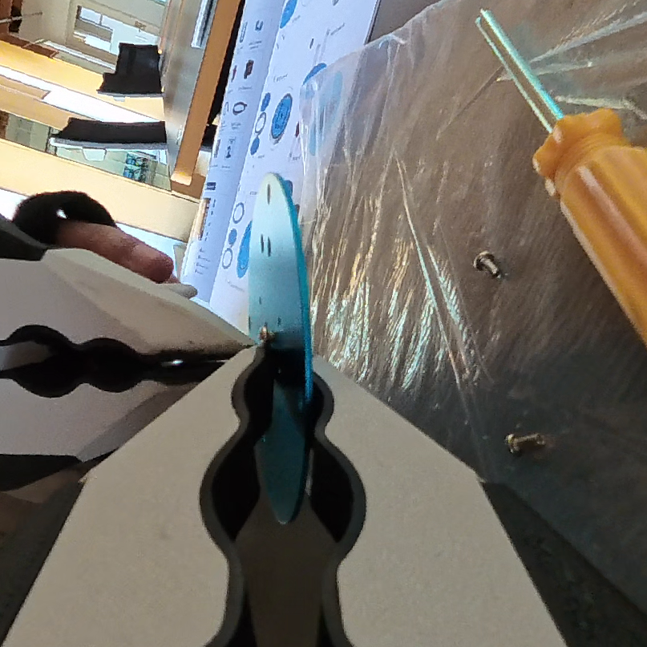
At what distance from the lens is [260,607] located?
9.98 inches

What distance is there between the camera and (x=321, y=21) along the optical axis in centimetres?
39.7

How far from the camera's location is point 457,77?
22.0 cm

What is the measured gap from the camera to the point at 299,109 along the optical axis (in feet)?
1.305

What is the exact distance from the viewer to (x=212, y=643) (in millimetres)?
66

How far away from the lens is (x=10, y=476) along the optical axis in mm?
198

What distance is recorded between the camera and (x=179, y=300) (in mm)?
171
